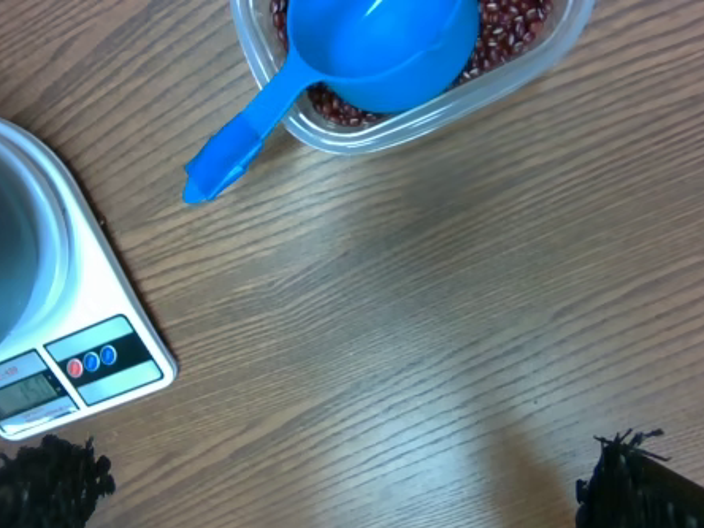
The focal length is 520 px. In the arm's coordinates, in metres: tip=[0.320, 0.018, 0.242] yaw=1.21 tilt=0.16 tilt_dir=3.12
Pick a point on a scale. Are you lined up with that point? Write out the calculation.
Scale: pixel (81, 359)
Where the gripper would land: (369, 231)
Gap right in the picture ~ -0.198 m
Gap up in the picture ~ -0.090 m
Picture right, in the arm's axes = (cos(yaw), sin(yaw)) = (cos(1.21), sin(1.21)) = (0.353, 0.936)
Picture up, in the arm's axes = (-sin(yaw), cos(yaw)) = (-0.936, 0.353)
Move = gap right * picture right + gap up * picture up = -0.198 * (0.353, 0.936) + (-0.090) * (-0.936, 0.353) = (0.014, -0.217) m
Goal = tip + move = (0.320, 0.018) + (0.014, -0.217) = (0.334, -0.199) m
Length of the move = sqrt(0.014**2 + (-0.217)**2) = 0.217 m
Lined up (within 0.02 m)? 0.217 >= 0.02, so no
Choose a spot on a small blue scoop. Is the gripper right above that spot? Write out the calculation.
Small blue scoop: pixel (387, 48)
Where the gripper would land: (369, 231)
Gap right in the picture ~ 0.008 m
Gap up in the picture ~ 0.099 m
Picture right, in the arm's axes = (cos(yaw), sin(yaw)) = (cos(1.21), sin(1.21)) = (0.353, 0.936)
Picture up, in the arm's axes = (-sin(yaw), cos(yaw)) = (-0.936, 0.353)
Move = gap right * picture right + gap up * picture up = 0.008 * (0.353, 0.936) + 0.099 * (-0.936, 0.353) = (-0.090, 0.042) m
Goal = tip + move = (0.320, 0.018) + (-0.090, 0.042) = (0.230, 0.060) m
Length of the move = sqrt((-0.090)**2 + 0.042**2) = 0.099 m
Lined up (within 0.02 m)? 0.099 >= 0.02, so no
